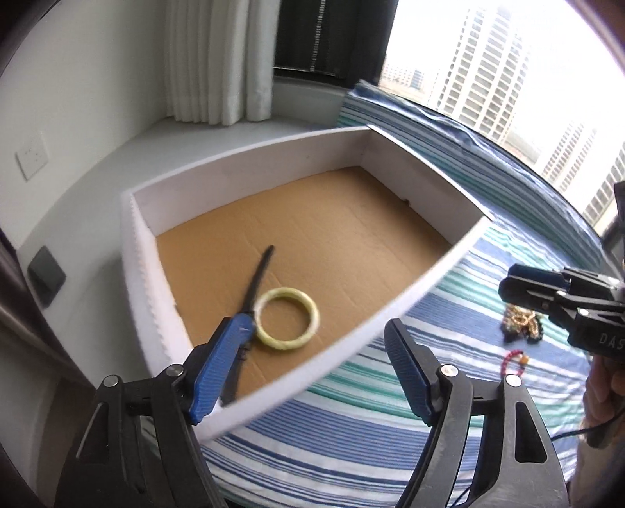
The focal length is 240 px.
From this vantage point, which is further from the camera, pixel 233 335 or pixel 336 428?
pixel 336 428

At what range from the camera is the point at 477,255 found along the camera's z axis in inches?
15.27

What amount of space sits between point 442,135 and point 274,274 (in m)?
0.544

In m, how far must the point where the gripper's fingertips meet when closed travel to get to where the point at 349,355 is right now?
0.051

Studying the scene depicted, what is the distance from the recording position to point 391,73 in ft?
1.763

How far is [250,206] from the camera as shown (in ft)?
1.220

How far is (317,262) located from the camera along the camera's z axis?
32.5 cm

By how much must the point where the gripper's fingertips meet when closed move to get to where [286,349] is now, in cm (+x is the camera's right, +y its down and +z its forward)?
(-2.5, 6.4, 12.0)

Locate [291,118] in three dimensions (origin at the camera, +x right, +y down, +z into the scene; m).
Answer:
(-0.055, -0.417, 0.627)

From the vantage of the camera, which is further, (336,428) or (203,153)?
(203,153)

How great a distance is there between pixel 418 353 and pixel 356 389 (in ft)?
0.590

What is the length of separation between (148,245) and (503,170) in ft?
2.616

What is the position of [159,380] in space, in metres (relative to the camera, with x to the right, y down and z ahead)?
(-0.053, 0.042, 0.065)

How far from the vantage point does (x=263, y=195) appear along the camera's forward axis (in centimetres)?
39.1

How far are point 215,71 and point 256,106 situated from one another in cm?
16.0

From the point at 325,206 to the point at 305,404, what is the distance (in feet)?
0.982

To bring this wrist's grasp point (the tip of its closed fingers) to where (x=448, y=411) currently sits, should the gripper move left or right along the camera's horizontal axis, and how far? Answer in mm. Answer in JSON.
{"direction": "right", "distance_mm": 42}

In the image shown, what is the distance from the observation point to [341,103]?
54.8 cm

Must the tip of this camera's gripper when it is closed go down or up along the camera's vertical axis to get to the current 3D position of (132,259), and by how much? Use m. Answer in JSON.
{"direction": "up", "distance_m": 0.035}

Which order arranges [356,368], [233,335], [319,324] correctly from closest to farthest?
[233,335], [356,368], [319,324]

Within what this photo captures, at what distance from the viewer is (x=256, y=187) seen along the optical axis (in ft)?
1.253

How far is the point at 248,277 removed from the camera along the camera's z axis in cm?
29.7

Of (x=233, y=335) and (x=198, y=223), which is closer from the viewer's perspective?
(x=233, y=335)

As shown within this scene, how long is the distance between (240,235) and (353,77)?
60.5 cm

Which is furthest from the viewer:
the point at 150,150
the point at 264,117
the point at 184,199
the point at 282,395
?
the point at 264,117

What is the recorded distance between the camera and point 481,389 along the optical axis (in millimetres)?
61

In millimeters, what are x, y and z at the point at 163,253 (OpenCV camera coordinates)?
(-207, -10, 298)
